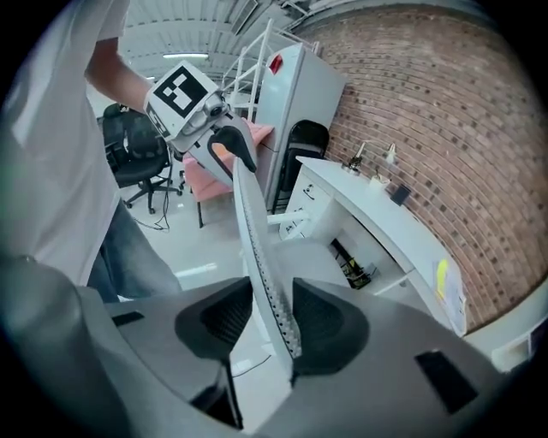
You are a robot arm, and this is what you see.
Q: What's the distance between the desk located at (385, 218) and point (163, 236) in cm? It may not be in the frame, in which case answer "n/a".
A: 155.2
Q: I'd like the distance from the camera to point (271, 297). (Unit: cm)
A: 9.1
